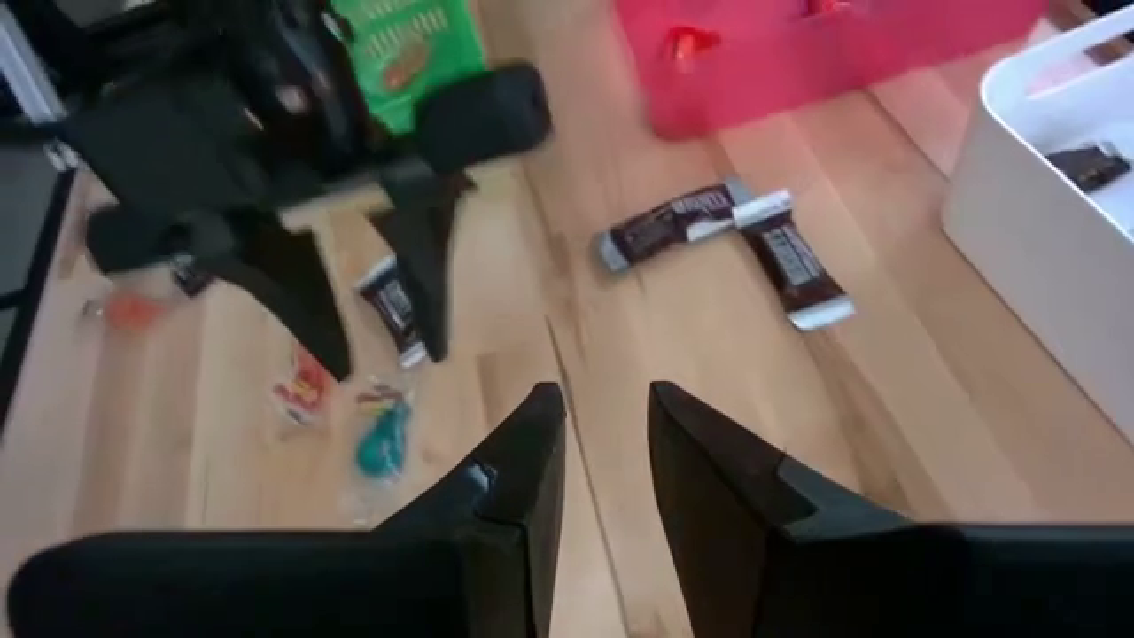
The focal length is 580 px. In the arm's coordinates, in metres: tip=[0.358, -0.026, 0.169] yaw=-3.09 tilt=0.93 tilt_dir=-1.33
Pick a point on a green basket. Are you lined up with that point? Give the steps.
Green basket: pixel (427, 27)
Going straight down, the gripper lands at: (685, 555)
Gap right in the image ≈ -0.153 m
Gap up in the image ≈ 0.386 m
Image right, in the arm's axes = (cos(yaw), sin(yaw)) = (cos(-3.09), sin(-3.09)) = (-0.999, -0.052)
Image up, in the arm's axes = (-sin(yaw), cos(yaw)) = (0.052, -0.999)
Move = gap right * image right + gap up * image up = -0.153 * (-0.999, -0.052) + 0.386 * (0.052, -0.999) = (0.173, -0.378) m
New position = tip + move = (0.358, -0.026) + (0.173, -0.378) = (0.531, -0.404) m
Length of the move = sqrt(0.173^2 + (-0.378)^2) = 0.416 m
Lined up (within 0.02 m)? 0.416 >= 0.02, so no
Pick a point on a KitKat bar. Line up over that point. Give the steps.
KitKat bar: pixel (812, 295)
Going straight down, the gripper lands at: (685, 555)
Gap right in the image ≈ 0.076 m
Gap up in the image ≈ 0.117 m
Image right, in the arm's axes = (cos(yaw), sin(yaw)) = (cos(-3.09), sin(-3.09)) = (-0.999, -0.052)
Image up, in the arm's axes = (-sin(yaw), cos(yaw)) = (0.052, -0.999)
Move = gap right * image right + gap up * image up = 0.076 * (-0.999, -0.052) + 0.117 * (0.052, -0.999) = (-0.070, -0.121) m
New position = tip + move = (0.358, -0.026) + (-0.070, -0.121) = (0.288, -0.147) m
Length of the move = sqrt((-0.070)^2 + (-0.121)^2) = 0.140 m
Lined up to begin with (within 0.02 m)? 0.140 >= 0.02, so no
